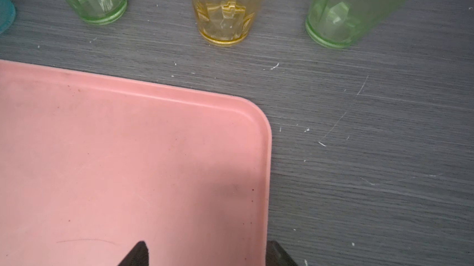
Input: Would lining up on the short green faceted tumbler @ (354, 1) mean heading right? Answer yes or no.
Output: Yes.
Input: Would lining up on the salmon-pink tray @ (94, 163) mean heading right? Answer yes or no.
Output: No.
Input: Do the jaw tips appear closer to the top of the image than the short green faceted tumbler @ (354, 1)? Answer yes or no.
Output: No.
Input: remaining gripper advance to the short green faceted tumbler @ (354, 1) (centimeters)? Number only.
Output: 12.9
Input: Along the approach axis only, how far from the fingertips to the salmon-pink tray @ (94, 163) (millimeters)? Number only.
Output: 79
